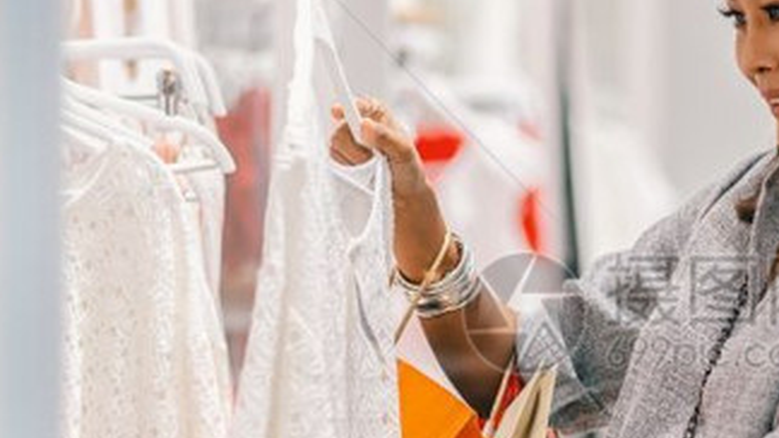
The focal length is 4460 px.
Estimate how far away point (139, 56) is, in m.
3.60
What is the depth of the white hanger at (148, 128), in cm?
354.0
